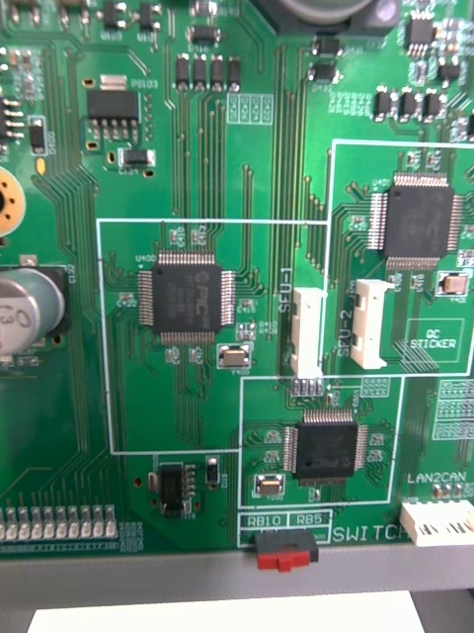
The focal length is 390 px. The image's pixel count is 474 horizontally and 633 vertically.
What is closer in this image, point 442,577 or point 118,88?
point 118,88

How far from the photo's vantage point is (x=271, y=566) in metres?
0.061

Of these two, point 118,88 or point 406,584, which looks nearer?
point 118,88

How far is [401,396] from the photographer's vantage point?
0.062 m

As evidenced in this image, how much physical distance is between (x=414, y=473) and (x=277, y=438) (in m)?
0.025

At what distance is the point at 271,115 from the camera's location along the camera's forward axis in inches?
2.06

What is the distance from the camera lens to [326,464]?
63 mm

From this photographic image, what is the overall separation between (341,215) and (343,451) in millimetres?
37

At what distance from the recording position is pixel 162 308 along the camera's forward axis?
5.6cm

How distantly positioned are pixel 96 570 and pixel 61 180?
0.209 feet

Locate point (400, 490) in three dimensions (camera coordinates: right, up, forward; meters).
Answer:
(0.029, -0.030, 0.066)

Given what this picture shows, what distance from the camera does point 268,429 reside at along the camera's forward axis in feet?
0.203

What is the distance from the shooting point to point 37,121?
0.166 ft

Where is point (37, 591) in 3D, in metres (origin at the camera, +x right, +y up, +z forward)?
(-0.034, -0.047, 0.066)

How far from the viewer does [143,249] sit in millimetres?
55

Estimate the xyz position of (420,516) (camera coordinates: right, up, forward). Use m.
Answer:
(0.032, -0.034, 0.065)

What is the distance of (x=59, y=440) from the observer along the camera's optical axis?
2.37 inches

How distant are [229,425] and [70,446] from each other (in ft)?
0.082

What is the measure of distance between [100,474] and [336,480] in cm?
3.9
